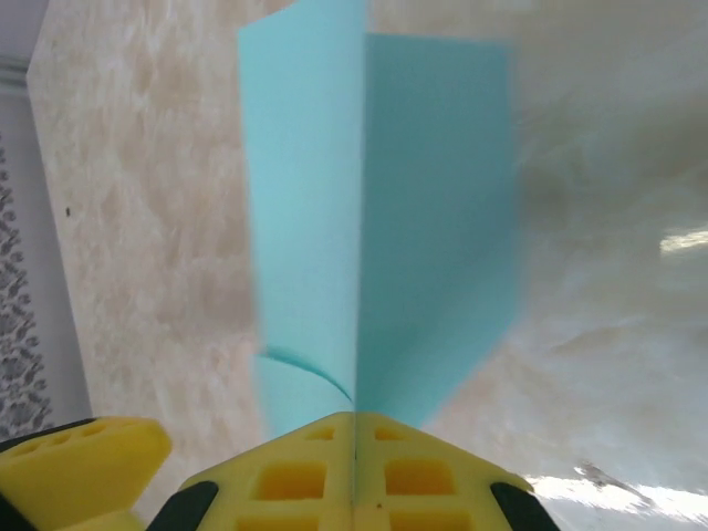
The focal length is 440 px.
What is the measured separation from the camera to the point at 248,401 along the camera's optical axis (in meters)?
0.293

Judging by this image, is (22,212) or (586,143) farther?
(22,212)

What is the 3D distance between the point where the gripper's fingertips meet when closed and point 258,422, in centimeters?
21.5

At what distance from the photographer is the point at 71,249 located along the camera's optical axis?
1.735ft

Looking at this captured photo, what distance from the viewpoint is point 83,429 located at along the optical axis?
16.8 centimetres

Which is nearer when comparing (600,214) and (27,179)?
(600,214)

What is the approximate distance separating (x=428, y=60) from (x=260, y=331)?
182 mm

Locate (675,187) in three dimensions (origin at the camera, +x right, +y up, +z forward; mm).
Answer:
(93, 24, 125)

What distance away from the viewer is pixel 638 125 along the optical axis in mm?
129

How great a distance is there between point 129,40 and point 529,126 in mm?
347

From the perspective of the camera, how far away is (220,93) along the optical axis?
27.4cm

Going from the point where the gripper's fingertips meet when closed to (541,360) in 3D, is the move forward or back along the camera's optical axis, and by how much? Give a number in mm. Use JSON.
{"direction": "forward", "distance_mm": 63}

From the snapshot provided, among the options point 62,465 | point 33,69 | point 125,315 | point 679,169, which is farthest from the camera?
point 33,69

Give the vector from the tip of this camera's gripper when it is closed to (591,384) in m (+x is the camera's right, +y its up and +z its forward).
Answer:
(0.079, -0.003, 0.052)

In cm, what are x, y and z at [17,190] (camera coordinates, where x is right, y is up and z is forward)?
(-44.7, 10.5, 57.0)

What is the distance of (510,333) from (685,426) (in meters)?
0.058

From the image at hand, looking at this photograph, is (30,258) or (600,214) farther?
(30,258)

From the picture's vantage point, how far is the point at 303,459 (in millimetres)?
71

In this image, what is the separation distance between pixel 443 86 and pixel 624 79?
6.1 centimetres

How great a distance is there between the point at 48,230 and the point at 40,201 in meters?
0.040

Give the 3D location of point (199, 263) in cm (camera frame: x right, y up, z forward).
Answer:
(-11.3, 0.5, 31.7)

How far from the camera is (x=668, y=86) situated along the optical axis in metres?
0.124

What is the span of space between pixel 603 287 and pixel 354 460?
110 millimetres

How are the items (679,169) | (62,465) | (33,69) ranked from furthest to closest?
(33,69) > (62,465) > (679,169)

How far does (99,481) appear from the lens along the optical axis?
16.0 cm

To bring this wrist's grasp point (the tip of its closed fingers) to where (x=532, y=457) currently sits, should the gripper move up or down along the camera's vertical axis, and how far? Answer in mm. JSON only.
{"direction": "down", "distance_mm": 35}

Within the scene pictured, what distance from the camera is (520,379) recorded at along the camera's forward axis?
162 millimetres
